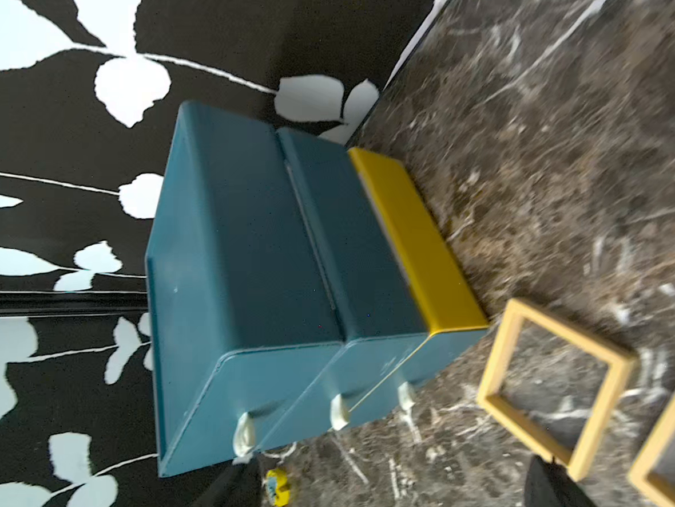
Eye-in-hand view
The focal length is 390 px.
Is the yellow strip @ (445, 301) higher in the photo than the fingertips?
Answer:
yes
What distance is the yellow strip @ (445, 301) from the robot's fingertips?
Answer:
approx. 22.5 cm
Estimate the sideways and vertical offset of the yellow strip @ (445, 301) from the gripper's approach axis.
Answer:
right by 4.4 cm and down by 8.3 cm
